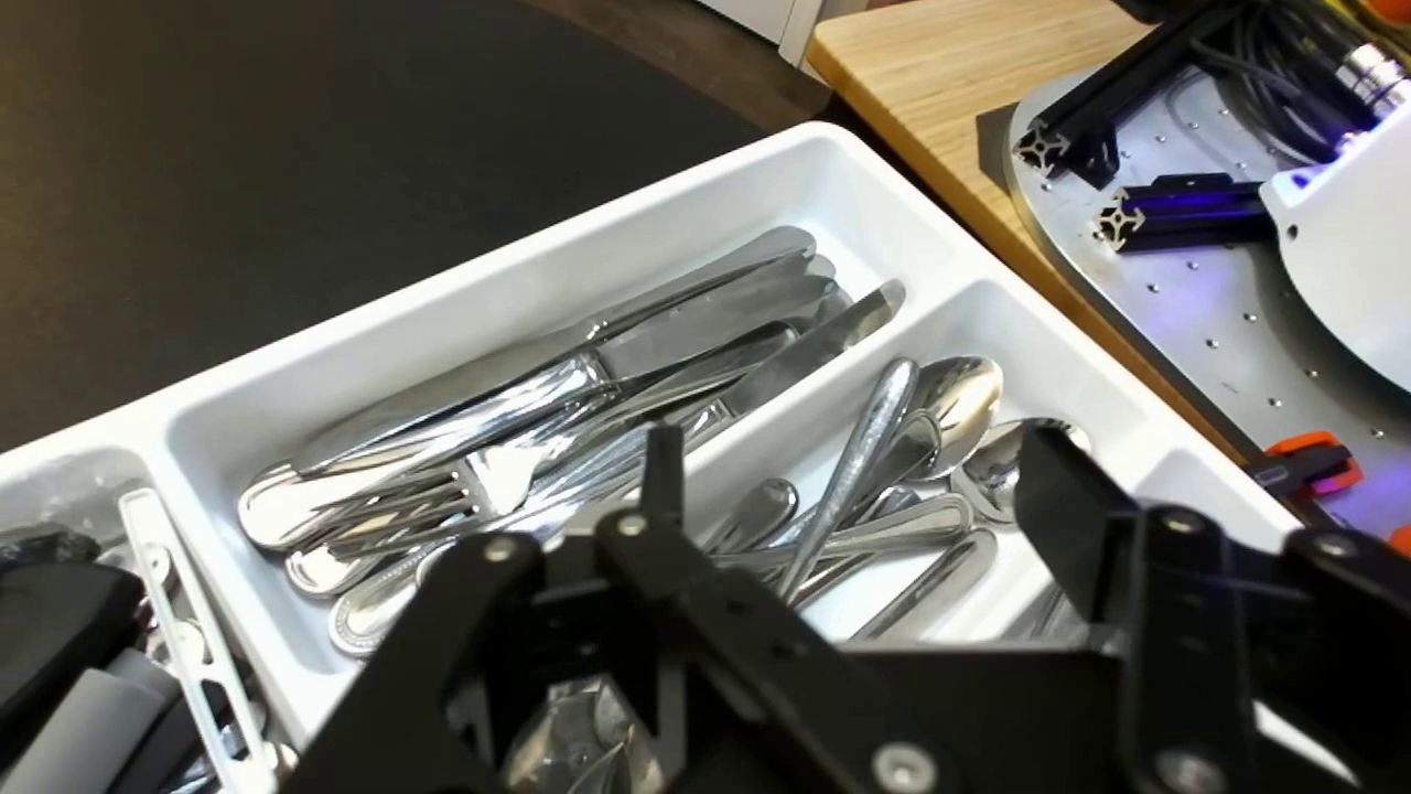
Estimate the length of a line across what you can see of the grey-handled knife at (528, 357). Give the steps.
Physical span ~ 22.0 cm
Edge pixels: (291, 459), (812, 237)
Span in the image = sqrt((812 - 291)**2 + (459 - 237)**2) = 566 px
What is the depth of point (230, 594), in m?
0.19
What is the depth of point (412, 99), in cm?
36.5
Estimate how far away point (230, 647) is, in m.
0.20
